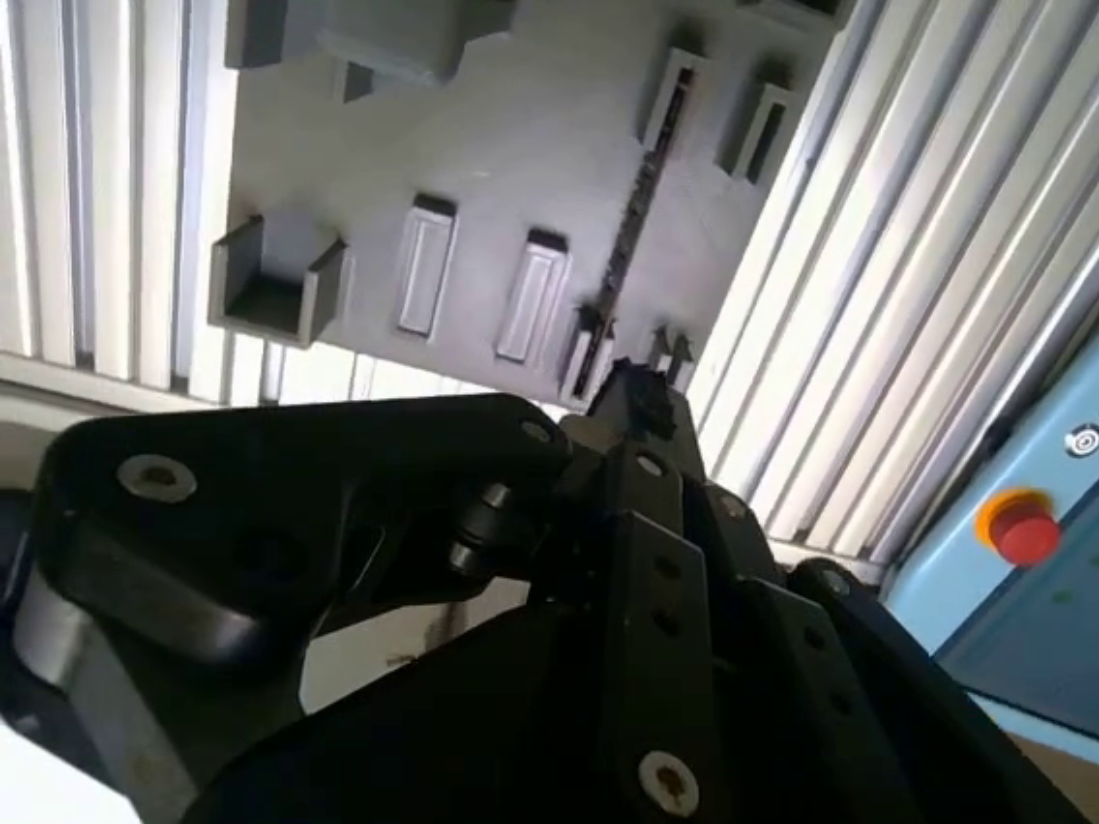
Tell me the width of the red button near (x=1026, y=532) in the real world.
2.9 centimeters
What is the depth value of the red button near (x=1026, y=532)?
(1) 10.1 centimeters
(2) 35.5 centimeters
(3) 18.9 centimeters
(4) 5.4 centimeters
2
